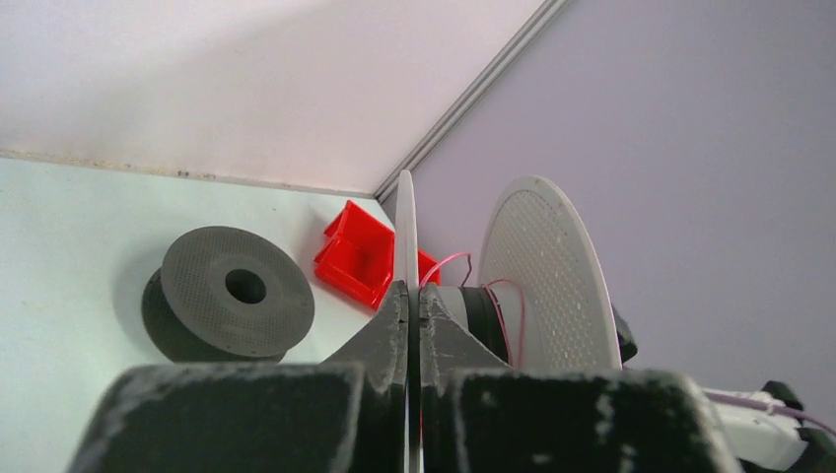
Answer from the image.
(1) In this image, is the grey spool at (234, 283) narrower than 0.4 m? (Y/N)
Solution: Y.
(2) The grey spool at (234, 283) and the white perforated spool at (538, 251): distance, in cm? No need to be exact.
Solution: Approx. 48 cm.
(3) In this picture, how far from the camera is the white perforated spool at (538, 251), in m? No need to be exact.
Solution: Approx. 0.17 m.
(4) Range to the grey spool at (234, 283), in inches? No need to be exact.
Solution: Approx. 22 in.
